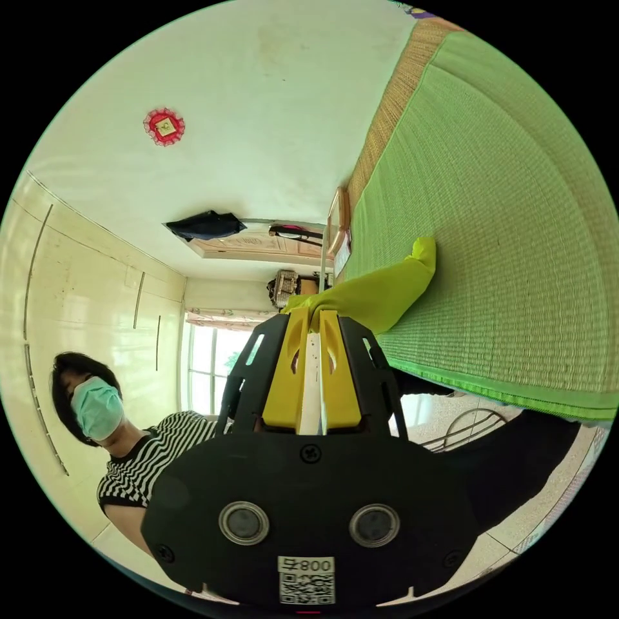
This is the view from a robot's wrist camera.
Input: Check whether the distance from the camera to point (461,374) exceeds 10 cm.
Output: Yes.
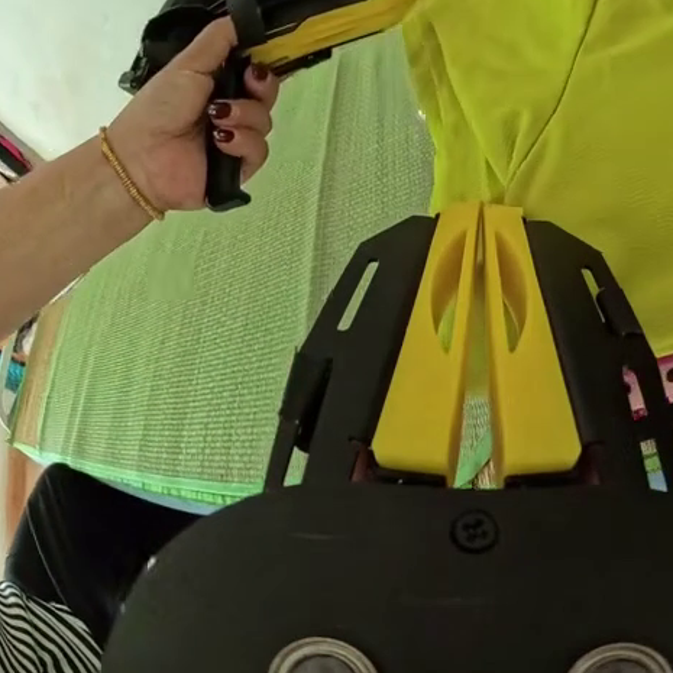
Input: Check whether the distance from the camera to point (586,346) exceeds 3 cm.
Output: Yes.
